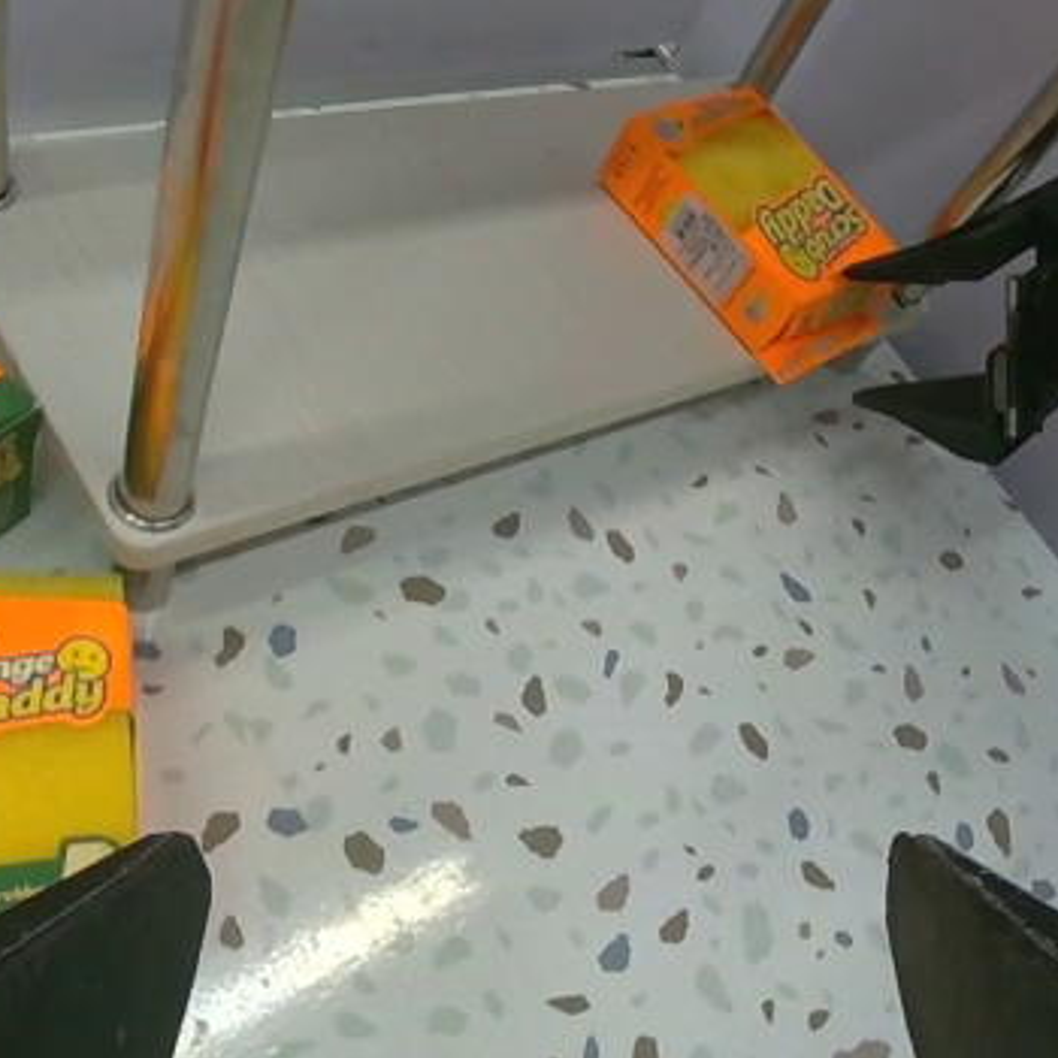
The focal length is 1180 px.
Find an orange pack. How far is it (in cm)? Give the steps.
Pixel: (717, 179)
Endpoints: (657, 109), (863, 343)
Apparent size = √((863 - 657)² + (343 - 109)²) = 312 px
Physical size ≈ 16.7 cm
Distance = focal length · physical size / apparent size = 1180 · 16.7 / 312 = 63.2 cm
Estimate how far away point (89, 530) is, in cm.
48.7
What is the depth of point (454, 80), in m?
0.75
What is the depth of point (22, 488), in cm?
45.8
